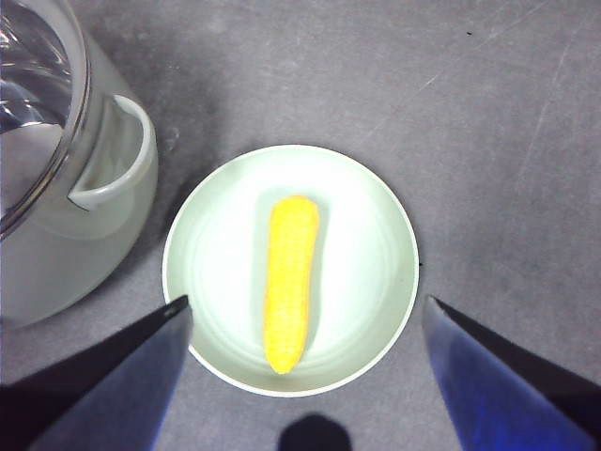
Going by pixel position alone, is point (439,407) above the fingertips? No.
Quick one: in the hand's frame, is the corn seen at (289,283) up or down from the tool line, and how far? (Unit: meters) 0.081 down
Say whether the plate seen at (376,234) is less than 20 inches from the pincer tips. Yes.
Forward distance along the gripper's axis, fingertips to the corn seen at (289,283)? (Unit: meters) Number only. 0.159
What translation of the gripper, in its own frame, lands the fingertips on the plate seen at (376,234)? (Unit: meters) 0.058 to the right; 0.064 down; 0.213 forward
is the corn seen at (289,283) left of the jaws Yes.
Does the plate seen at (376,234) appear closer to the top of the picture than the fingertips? Yes.
